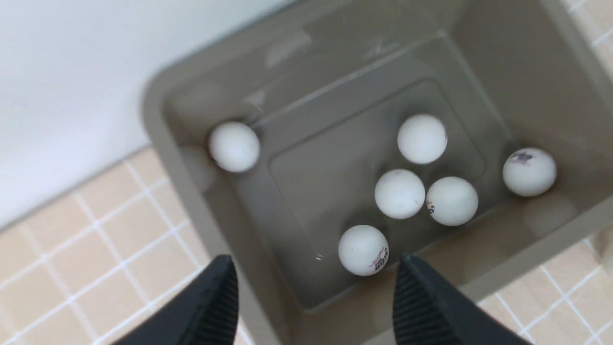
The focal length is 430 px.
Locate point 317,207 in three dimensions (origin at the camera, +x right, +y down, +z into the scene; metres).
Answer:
(0.008, 0.025, 0.368)

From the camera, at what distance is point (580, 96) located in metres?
0.32

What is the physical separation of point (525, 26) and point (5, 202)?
0.41m

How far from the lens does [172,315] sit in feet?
0.28

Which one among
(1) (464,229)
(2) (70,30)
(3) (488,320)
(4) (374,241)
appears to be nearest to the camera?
(3) (488,320)

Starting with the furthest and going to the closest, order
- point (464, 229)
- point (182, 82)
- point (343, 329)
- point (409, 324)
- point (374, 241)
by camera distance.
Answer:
point (464, 229)
point (374, 241)
point (343, 329)
point (182, 82)
point (409, 324)

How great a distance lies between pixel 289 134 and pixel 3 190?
21.4 centimetres

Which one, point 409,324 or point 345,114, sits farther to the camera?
point 345,114

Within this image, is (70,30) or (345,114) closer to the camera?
(70,30)

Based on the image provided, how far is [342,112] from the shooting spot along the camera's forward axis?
38.6 centimetres

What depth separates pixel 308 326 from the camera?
32.6 centimetres

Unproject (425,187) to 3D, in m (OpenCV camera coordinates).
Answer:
(0.103, 0.008, 0.378)

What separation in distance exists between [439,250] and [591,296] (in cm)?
14.1

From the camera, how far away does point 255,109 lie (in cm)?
36.3

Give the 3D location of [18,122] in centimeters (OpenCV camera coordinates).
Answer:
(-16.1, -3.1, 24.2)

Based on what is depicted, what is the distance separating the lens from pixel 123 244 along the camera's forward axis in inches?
14.03

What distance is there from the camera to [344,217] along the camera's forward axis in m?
0.37

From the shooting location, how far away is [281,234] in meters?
0.36

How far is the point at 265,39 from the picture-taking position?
0.941 ft

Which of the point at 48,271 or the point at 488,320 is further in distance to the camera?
the point at 48,271

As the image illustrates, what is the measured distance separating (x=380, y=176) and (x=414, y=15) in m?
0.14

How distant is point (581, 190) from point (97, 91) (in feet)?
1.14

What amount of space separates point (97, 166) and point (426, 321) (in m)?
0.32
